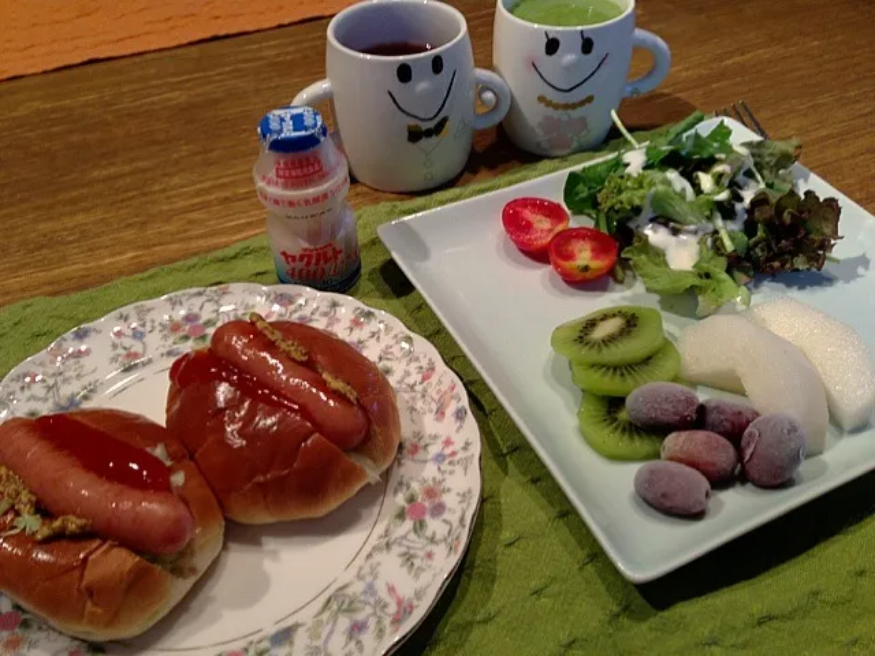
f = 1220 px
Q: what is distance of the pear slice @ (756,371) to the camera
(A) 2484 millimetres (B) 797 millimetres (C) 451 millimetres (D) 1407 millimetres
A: C
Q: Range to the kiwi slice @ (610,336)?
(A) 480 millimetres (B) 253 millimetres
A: A
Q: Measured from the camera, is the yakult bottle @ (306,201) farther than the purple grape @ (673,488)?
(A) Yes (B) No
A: A
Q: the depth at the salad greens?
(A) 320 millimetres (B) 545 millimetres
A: B
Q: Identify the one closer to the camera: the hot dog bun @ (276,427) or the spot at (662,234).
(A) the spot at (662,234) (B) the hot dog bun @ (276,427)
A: B
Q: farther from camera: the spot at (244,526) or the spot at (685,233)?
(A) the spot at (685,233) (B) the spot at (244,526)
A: A
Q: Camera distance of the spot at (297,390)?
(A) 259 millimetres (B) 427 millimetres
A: B
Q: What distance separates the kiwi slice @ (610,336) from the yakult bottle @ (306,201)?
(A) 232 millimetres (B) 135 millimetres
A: B
